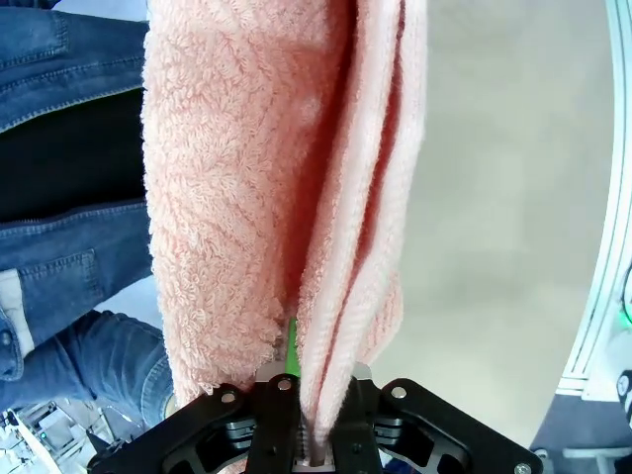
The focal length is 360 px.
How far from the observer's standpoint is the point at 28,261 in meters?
0.293

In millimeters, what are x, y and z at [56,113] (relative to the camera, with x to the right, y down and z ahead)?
(-272, -131, 292)

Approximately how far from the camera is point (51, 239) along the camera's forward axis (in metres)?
0.315

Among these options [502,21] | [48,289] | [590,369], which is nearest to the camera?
[48,289]

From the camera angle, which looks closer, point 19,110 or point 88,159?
point 19,110

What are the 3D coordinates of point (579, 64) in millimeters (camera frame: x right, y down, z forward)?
(370, -245, 365)

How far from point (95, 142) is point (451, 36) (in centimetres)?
48.0

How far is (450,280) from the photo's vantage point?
20.55 inches

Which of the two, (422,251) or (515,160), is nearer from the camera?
(515,160)

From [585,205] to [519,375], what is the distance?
0.301m

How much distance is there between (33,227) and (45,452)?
10.617ft

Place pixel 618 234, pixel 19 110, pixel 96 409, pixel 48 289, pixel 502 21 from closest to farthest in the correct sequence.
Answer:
pixel 19 110 → pixel 48 289 → pixel 502 21 → pixel 618 234 → pixel 96 409

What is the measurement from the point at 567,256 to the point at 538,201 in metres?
0.098

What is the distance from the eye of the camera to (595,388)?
0.570 meters

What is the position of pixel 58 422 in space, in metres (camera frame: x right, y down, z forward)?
(-3.441, 2.452, 3.437)

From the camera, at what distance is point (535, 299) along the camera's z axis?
1.560 ft

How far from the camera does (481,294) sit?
0.508 m

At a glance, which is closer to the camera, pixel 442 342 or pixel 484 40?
pixel 484 40

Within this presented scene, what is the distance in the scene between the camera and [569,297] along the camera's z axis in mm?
452

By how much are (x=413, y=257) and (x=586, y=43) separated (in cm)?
43.0

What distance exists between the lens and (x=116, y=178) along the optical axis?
377 mm

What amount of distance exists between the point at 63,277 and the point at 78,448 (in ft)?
15.742

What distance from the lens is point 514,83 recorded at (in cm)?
41.3
